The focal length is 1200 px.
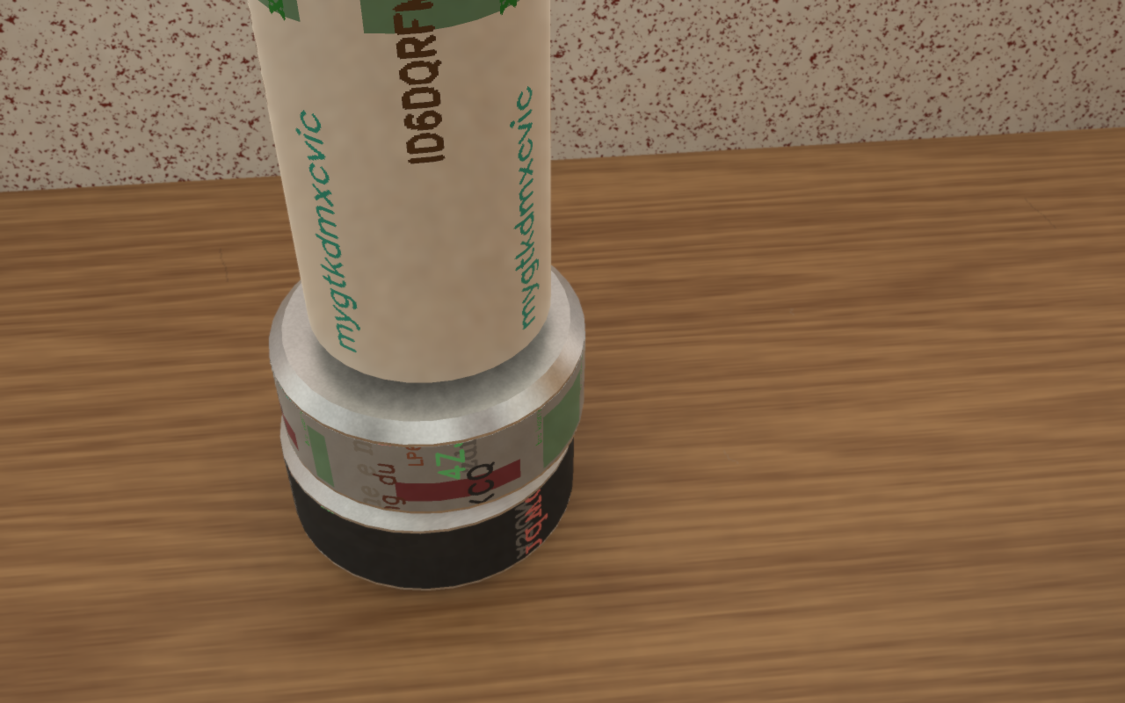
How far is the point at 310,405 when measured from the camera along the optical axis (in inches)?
11.80

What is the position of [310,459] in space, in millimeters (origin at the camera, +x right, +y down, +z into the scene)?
(-66, 28, 315)

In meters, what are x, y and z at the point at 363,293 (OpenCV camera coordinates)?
(-0.046, -0.014, 0.276)

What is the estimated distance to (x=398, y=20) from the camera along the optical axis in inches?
8.92

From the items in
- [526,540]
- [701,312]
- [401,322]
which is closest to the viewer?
[401,322]

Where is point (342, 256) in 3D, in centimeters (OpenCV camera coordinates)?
(-5.0, -2.2, 27.1)

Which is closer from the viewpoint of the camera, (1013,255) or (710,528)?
(710,528)

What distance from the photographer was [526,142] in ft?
0.861

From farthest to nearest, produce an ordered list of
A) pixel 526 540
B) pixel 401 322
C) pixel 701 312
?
1. pixel 701 312
2. pixel 526 540
3. pixel 401 322

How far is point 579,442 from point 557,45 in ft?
0.543

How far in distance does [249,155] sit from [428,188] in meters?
0.248

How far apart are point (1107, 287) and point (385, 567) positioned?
0.929ft

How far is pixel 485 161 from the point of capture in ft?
0.838

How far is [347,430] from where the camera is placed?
29.5 centimetres

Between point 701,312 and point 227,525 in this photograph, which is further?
point 701,312

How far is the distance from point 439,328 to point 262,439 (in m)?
0.125

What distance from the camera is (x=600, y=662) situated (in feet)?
1.064

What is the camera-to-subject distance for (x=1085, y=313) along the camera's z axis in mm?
428

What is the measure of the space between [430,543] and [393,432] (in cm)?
4.3

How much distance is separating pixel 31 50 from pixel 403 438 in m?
0.249

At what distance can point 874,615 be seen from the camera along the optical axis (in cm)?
33.5

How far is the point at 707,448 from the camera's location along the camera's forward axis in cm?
38.0

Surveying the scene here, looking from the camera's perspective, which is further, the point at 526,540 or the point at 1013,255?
the point at 1013,255
